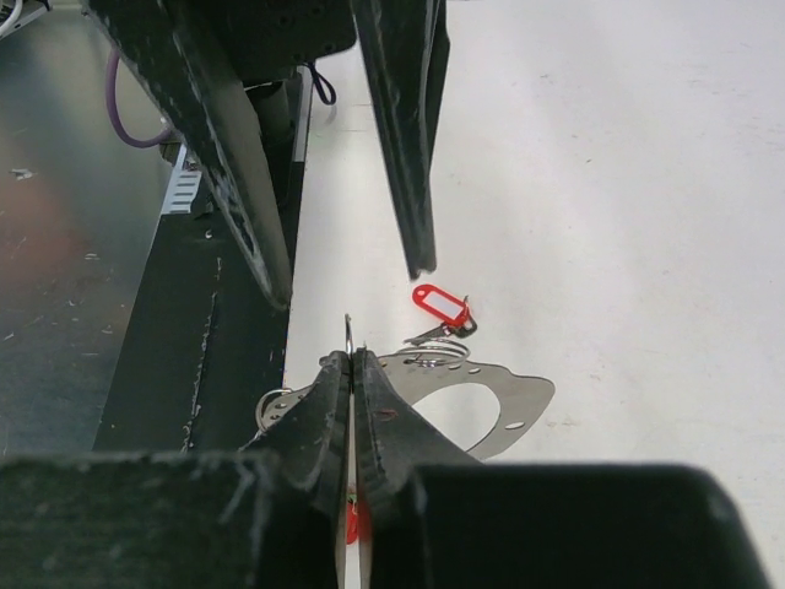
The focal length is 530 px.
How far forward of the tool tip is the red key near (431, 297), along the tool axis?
That'd be 19.4 centimeters.
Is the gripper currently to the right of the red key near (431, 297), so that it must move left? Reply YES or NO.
NO.
